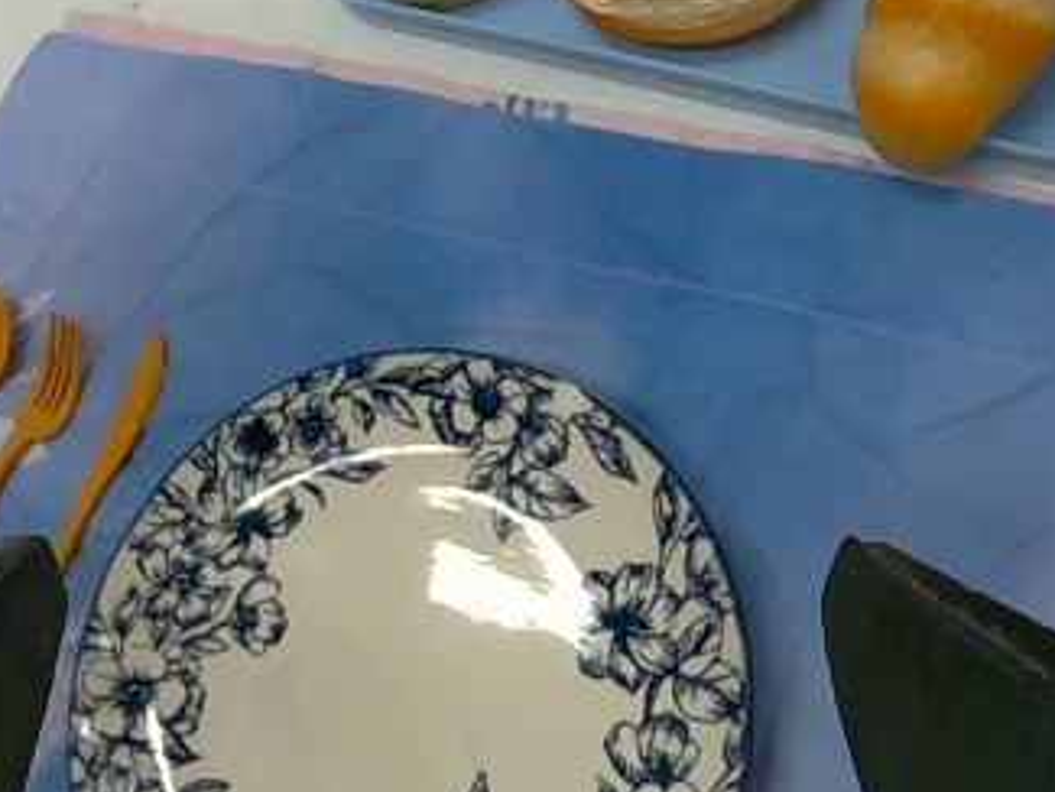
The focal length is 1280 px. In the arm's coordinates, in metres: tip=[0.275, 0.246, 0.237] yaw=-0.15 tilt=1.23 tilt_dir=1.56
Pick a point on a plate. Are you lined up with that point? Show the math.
Plate: pixel (417, 722)
Spot straight below the gripper: (742, 724)
Gap right in the image ≈ -0.098 m
Gap up in the image ≈ 0.005 m
Image right, in the arm's axes = (cos(yaw), sin(yaw)) = (cos(-0.15), sin(-0.15)) = (0.989, -0.149)
Image up, in the arm's axes = (-sin(yaw), cos(yaw)) = (0.149, 0.989)
Move = gap right × image right + gap up × image up = -0.098 × (0.989, -0.149) + 0.005 × (0.149, 0.989) = (-0.096, 0.020) m
Goal = tip + move = (0.275, 0.246) + (-0.096, 0.020) = (0.179, 0.266) m
Length of the move = √((-0.096)² + 0.020²) = 0.098 m
Lined up (within 0.02 m)? 0.098 ≥ 0.02, so no
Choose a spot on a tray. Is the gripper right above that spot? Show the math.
Tray: pixel (787, 79)
Spot straight below the gripper: (742, 724)
Gap right in the image ≈ 0.028 m
Gap up in the image ≈ 0.201 m
Image right, in the arm's axes = (cos(yaw), sin(yaw)) = (cos(-0.15), sin(-0.15)) = (0.989, -0.149)
Image up, in the arm's axes = (-sin(yaw), cos(yaw)) = (0.149, 0.989)
Move = gap right × image right + gap up × image up = 0.028 × (0.989, -0.149) + 0.201 × (0.149, 0.989) = (0.058, 0.195) m
Goal = tip + move = (0.275, 0.246) + (0.058, 0.195) = (0.333, 0.441) m
Length of the move = √(0.058² + 0.195²) = 0.203 m
Lined up (within 0.02 m)? 0.203 ≥ 0.02, so no
